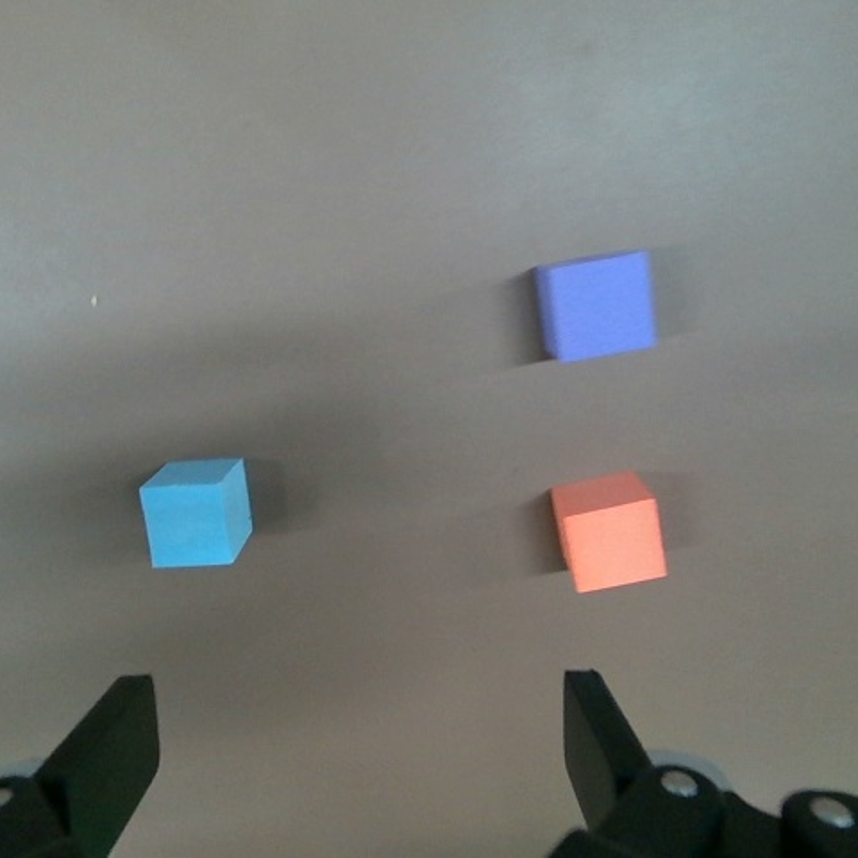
To crop away whatever lies beyond the blue block seen at (x=199, y=510), on the side opposite the purple block seen at (x=597, y=304), which edge of the image would you trim, right or left?
Left
With x counting up from the image's left edge, would assigning the purple block seen at (x=597, y=304)'s x to the blue block seen at (x=199, y=510) by mistake give an x that is too large or too small?
Too large
After a quarter turn clockwise of the image, which of the purple block seen at (x=597, y=304) or the blue block seen at (x=199, y=510) lies closer to the right edge?
The purple block
Suppose you trimmed away the left half of the picture. Would most of the orange block seen at (x=608, y=531) remain?
Yes
